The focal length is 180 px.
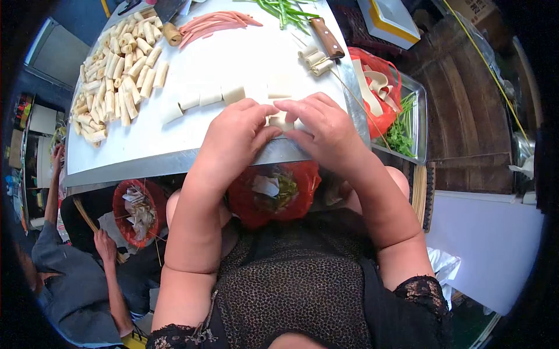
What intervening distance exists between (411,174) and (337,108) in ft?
1.94

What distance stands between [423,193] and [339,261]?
24.02 inches

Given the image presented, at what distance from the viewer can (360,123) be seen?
0.28 meters

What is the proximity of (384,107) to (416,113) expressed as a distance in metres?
0.21

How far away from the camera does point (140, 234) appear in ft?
1.66

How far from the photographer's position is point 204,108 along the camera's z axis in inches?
10.68

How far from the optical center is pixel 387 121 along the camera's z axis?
1.630ft

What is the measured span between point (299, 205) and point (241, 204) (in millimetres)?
188

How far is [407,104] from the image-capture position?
0.52 m

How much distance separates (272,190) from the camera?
0.56m

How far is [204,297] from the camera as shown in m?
0.21

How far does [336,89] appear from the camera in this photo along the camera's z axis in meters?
0.29

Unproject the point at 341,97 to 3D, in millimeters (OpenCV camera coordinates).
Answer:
(115, -127, 286)

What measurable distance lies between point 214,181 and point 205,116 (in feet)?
0.43

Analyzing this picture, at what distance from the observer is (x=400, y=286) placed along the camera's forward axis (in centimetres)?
16.2

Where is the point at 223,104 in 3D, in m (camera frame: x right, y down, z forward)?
(-0.088, -0.106, 0.273)

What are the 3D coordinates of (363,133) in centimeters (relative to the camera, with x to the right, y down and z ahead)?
(15.2, -6.2, 28.5)

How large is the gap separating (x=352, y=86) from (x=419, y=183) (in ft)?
1.86
